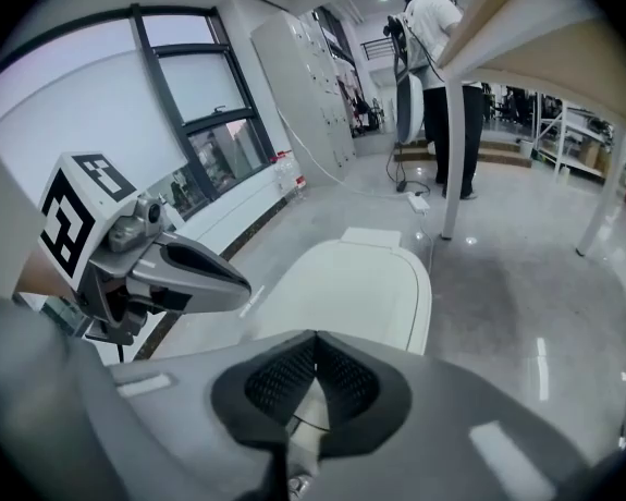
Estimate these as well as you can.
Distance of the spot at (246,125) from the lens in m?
1.54m
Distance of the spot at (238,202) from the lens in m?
1.28m
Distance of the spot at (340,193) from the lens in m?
1.47m
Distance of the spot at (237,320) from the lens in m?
0.75m
